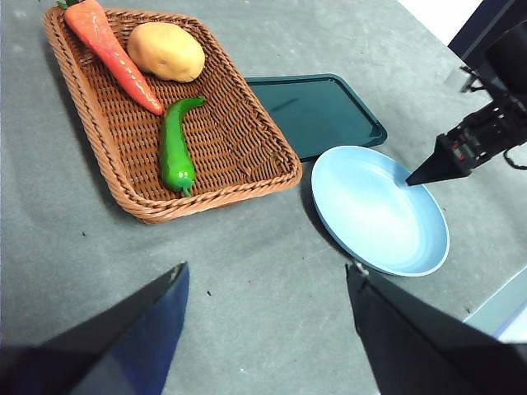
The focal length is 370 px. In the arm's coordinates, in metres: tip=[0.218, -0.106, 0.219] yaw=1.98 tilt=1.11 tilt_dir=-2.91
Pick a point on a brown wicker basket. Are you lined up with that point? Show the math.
Brown wicker basket: at (248, 186)
Where the gripper would land, going straight down: below the picture
Gap right in the picture ~ 0.028 m
Gap up in the picture ~ 0.172 m
Picture right, in the arm's axes = (cos(yaw), sin(yaw)) = (cos(1.98), sin(1.98)) = (-0.398, 0.917)
Picture up, in the arm's axes = (-sin(yaw), cos(yaw)) = (-0.917, -0.398)
Move = gap right * picture right + gap up * picture up = 0.028 * (-0.398, 0.917) + 0.172 * (-0.917, -0.398) = (-0.169, -0.043) m
Target = tip + move = (0.218, -0.106) + (-0.169, -0.043) = (0.049, -0.149) m
Length of the move = sqrt((-0.169)**2 + (-0.043)**2) = 0.174 m
Lined up (within 0.02 m)? 0.174 >= 0.02, so no
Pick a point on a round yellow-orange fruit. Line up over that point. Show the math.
Round yellow-orange fruit: at (167, 50)
Where the gripper would land, going straight down: below the picture
Gap right in the picture ~ -0.078 m
Gap up in the picture ~ 0.346 m
Picture right, in the arm's axes = (cos(yaw), sin(yaw)) = (cos(1.98), sin(1.98)) = (-0.398, 0.917)
Picture up, in the arm's axes = (-sin(yaw), cos(yaw)) = (-0.917, -0.398)
Move = gap right * picture right + gap up * picture up = -0.078 * (-0.398, 0.917) + 0.346 * (-0.917, -0.398) = (-0.286, -0.209) m
Target = tip + move = (0.218, -0.106) + (-0.286, -0.209) = (-0.068, -0.315) m
Length of the move = sqrt((-0.286)**2 + (-0.209)**2) = 0.354 m
Lined up already (within 0.02 m)? 0.354 >= 0.02, so no
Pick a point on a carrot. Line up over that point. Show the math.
Carrot: at (115, 55)
Where the gripper would land, going straight down: below the picture
Gap right in the picture ~ -0.126 m
Gap up in the picture ~ 0.314 m
Picture right, in the arm's axes = (cos(yaw), sin(yaw)) = (cos(1.98), sin(1.98)) = (-0.398, 0.917)
Picture up, in the arm's axes = (-sin(yaw), cos(yaw)) = (-0.917, -0.398)
Move = gap right * picture right + gap up * picture up = -0.126 * (-0.398, 0.917) + 0.314 * (-0.917, -0.398) = (-0.238, -0.241) m
Target = tip + move = (0.218, -0.106) + (-0.238, -0.241) = (-0.020, -0.347) m
Length of the move = sqrt((-0.238)**2 + (-0.241)**2) = 0.339 m
Lined up already (within 0.02 m)? 0.339 >= 0.02, so no
